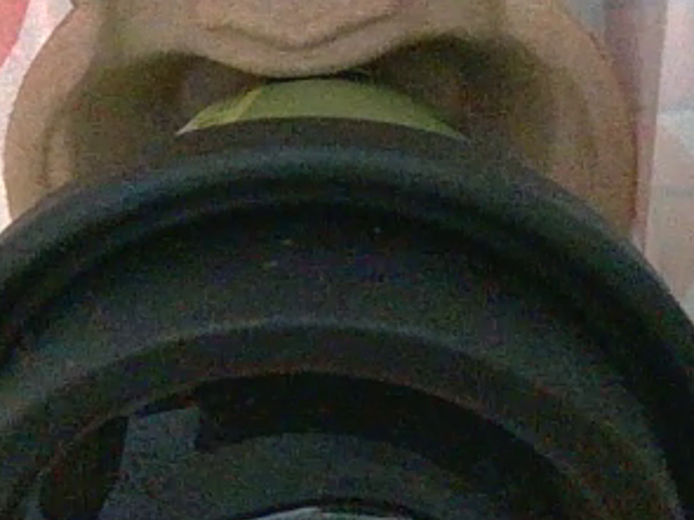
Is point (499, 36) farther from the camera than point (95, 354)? yes
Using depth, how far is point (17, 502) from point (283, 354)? Just about 2.5 centimetres.
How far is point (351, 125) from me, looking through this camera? 8.1 centimetres or so.
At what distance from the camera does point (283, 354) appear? 6.7 centimetres from the camera.
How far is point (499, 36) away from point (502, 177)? They're about 5.8 centimetres apart.
